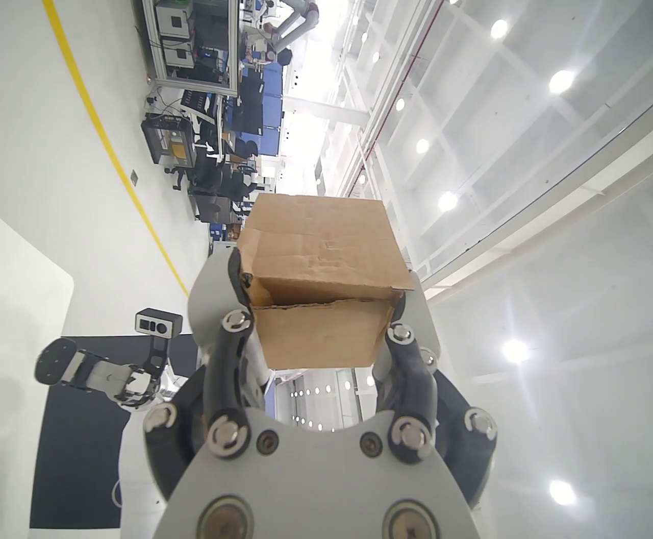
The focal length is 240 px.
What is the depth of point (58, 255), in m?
1.370
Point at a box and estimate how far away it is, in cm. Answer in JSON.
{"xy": [325, 275], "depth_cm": 10.2}
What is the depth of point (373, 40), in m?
7.309
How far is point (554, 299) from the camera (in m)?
4.689
